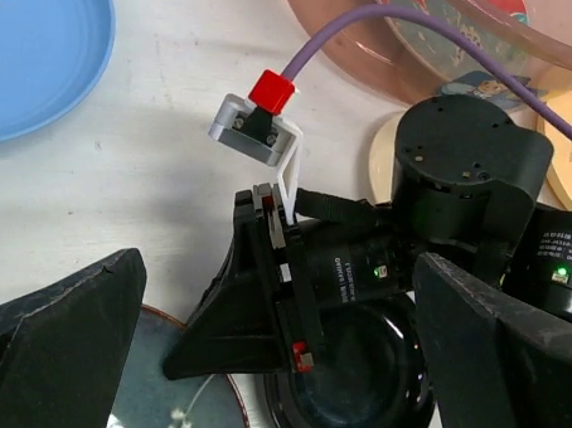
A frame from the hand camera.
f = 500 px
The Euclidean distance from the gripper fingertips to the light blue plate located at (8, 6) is 31.2 cm.
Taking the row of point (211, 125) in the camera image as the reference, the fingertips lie below it.
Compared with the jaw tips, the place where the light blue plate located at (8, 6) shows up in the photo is higher.
